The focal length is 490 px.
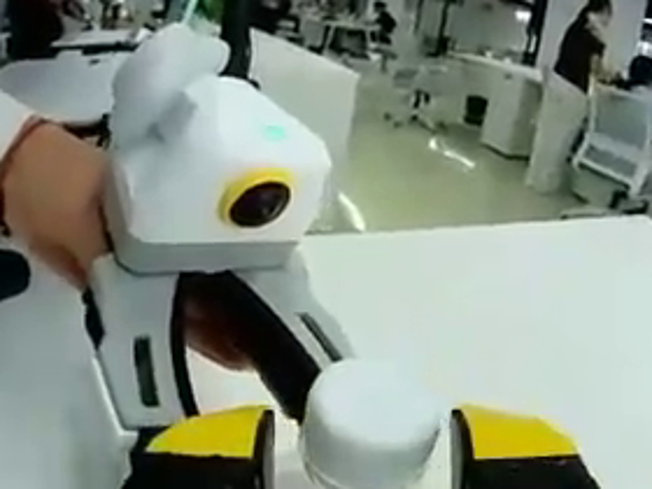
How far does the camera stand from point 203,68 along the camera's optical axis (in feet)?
0.499

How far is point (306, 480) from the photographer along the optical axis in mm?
274

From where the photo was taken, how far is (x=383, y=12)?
484.4cm

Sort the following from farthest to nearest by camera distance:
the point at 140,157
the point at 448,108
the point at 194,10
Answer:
the point at 448,108
the point at 194,10
the point at 140,157

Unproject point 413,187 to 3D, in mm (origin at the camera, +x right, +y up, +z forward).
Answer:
(549, 356, 3045)

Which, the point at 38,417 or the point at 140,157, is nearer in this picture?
the point at 140,157

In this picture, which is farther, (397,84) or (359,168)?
(397,84)

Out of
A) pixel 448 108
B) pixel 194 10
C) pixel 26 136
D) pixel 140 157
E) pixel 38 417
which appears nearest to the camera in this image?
pixel 140 157

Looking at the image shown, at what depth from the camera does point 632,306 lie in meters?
0.498

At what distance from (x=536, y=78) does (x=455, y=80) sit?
3.600 feet

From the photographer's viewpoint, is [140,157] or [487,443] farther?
[140,157]

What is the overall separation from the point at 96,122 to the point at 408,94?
181.25 inches

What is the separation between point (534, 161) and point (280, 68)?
2302 millimetres

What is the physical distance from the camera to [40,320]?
1.158 ft

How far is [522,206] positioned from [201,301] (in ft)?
10.125

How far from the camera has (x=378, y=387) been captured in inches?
4.33

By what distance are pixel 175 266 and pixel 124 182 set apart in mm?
35

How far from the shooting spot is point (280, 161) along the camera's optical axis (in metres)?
0.150

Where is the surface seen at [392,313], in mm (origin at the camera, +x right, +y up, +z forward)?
(61, -64, 448)

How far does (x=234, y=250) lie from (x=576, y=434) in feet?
0.987

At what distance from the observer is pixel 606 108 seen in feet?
8.172

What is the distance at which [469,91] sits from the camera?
178.82 inches

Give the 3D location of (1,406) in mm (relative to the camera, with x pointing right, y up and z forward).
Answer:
(-219, -115, 267)
